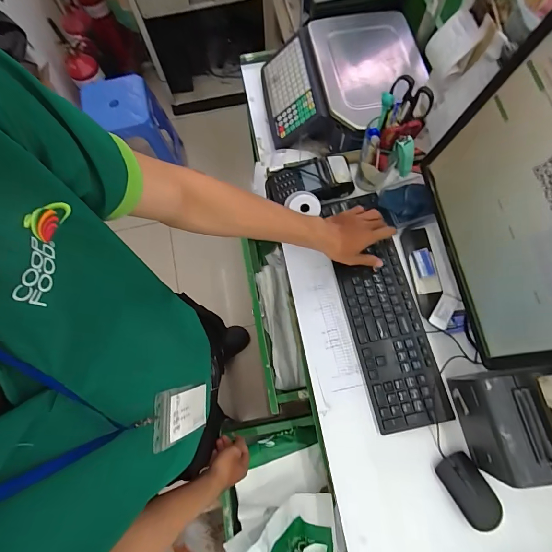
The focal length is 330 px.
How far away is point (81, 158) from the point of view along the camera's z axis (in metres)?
0.254

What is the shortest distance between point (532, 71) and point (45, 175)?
0.523m

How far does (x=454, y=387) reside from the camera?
54.6 centimetres

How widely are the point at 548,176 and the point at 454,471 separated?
45.2cm

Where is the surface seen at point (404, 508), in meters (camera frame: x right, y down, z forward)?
(0.205, 0.370, 0.519)

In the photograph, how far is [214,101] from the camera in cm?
179.3

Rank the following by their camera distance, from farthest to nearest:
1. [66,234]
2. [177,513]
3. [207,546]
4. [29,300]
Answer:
1. [207,546]
2. [177,513]
3. [66,234]
4. [29,300]

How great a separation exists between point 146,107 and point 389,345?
1610mm

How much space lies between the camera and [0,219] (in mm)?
206

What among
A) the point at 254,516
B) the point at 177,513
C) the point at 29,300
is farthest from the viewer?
the point at 254,516

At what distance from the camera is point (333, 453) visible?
54.8 cm

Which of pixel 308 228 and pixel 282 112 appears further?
pixel 282 112

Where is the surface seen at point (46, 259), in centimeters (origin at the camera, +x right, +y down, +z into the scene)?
(-16.7, -1.2, 23.7)

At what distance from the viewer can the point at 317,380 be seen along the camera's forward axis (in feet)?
1.920

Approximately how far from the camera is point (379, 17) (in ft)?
2.735

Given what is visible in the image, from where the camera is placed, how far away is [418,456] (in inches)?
21.03

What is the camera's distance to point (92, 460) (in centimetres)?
26.8

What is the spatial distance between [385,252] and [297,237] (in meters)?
0.211

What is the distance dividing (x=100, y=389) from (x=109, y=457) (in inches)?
2.37

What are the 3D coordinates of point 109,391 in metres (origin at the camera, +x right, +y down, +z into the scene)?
(-0.154, 0.106, 0.301)

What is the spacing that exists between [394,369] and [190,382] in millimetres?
347

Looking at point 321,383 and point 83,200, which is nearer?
point 83,200
